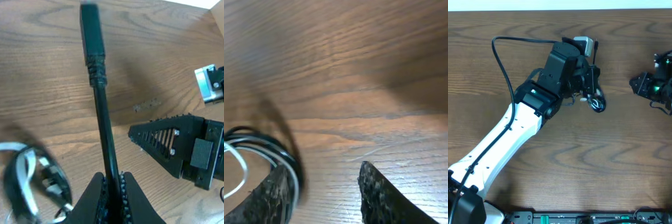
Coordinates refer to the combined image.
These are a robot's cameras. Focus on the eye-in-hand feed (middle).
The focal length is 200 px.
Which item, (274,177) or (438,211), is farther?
(438,211)

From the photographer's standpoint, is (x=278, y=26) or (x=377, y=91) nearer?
(x=377, y=91)

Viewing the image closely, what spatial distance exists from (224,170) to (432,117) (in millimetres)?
270

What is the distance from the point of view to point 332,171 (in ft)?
0.65

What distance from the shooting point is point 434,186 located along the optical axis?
15.9cm

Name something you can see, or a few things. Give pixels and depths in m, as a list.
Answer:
- coil (230,162): 0.268 m

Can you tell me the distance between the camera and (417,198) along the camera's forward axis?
0.16 meters

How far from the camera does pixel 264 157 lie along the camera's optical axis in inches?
8.86

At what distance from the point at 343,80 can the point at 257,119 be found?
12.5 centimetres

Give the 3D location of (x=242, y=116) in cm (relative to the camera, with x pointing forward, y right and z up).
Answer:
(25.9, -12.4, -0.5)

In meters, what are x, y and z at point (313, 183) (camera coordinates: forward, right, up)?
(0.207, -0.024, -0.074)

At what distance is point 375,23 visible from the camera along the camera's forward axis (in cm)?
18.4

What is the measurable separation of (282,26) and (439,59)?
171 millimetres

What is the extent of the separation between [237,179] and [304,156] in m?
0.12

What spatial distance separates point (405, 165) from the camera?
16.9 cm

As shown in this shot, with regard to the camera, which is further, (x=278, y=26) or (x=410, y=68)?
(x=278, y=26)

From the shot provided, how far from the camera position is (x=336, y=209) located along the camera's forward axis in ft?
0.64

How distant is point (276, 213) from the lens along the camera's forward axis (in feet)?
0.23
